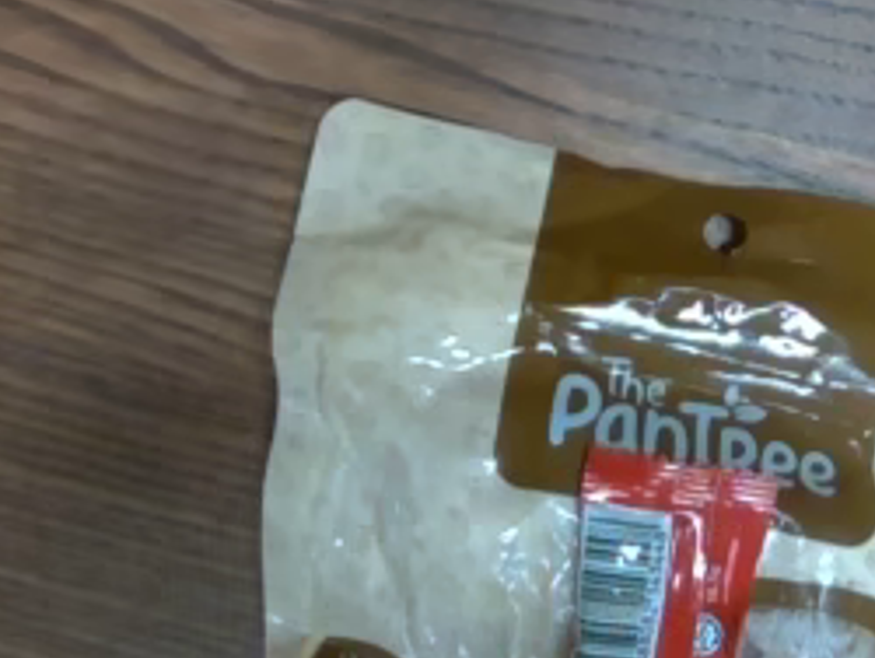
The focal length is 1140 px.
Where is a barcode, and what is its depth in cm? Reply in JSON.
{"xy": [624, 533], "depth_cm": 19.5}
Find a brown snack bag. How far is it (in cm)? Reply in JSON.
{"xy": [547, 302], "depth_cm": 20.2}
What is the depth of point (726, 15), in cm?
21.0
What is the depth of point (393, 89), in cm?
21.2
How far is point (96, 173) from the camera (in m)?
0.22
